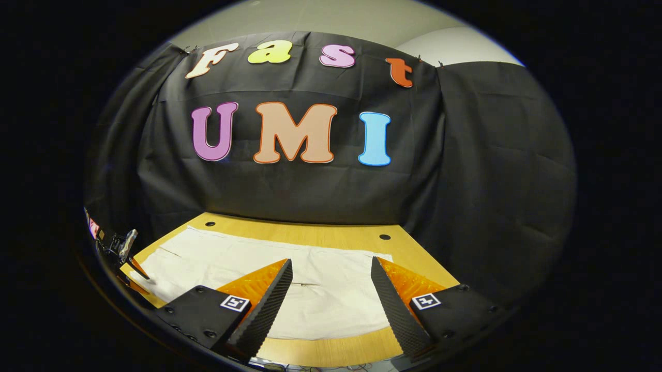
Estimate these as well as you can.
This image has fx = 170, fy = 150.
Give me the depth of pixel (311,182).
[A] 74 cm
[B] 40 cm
A
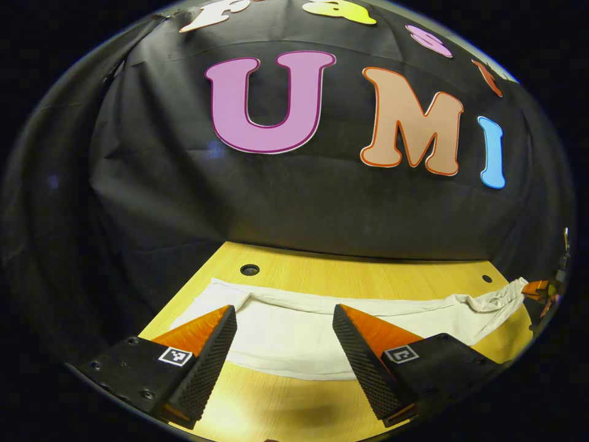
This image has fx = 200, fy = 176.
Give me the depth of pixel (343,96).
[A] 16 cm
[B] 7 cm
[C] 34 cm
C
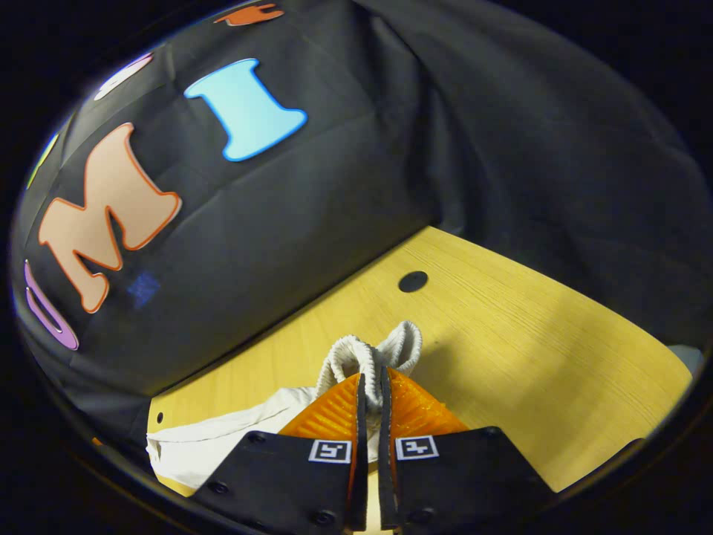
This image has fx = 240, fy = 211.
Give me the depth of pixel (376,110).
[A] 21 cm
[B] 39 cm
B
